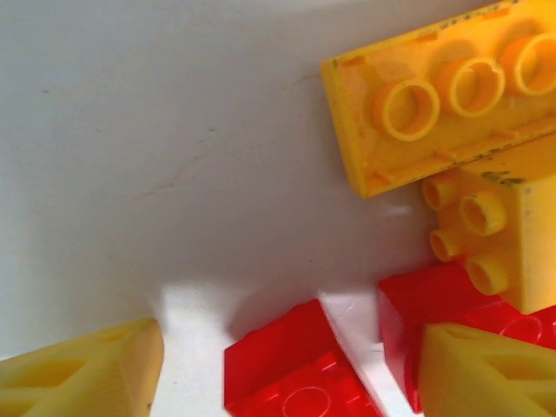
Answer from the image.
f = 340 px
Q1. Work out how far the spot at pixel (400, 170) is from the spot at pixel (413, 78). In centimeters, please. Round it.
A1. 2 cm.

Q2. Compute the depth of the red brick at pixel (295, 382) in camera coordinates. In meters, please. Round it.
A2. 0.08 m.

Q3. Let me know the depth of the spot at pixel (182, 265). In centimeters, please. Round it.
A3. 9 cm.

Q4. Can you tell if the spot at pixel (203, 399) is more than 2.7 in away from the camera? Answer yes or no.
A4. Yes.

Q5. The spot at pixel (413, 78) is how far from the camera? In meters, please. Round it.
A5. 0.07 m.

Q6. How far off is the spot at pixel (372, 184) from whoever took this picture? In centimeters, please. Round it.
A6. 8 cm.

